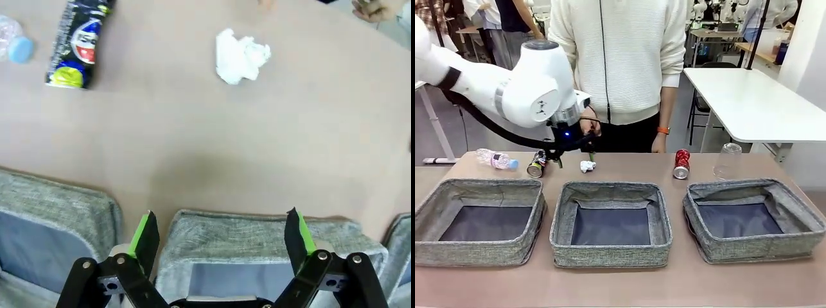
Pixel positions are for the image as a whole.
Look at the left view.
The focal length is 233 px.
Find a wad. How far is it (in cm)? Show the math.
Location: (241, 57)
Opposite edges: (215, 51), (260, 68)
Span in pixels = sqrt((260 - 215)^2 + (68 - 51)^2) = 48 px
True span: about 4.8 cm
Distance from the camera = focal length * true span / span in pixels = 233 * 4.8 / 48 = 23.3 cm
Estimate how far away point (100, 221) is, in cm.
20.7
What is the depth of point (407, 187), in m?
0.286
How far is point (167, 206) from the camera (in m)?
0.260
